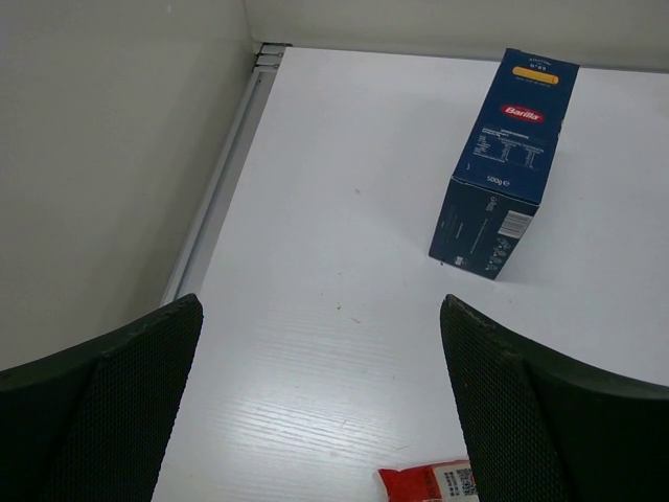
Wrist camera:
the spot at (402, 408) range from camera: 0.386 metres.
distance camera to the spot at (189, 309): 0.140 metres.
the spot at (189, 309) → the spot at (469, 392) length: 0.093 metres.
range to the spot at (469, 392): 0.110 metres.
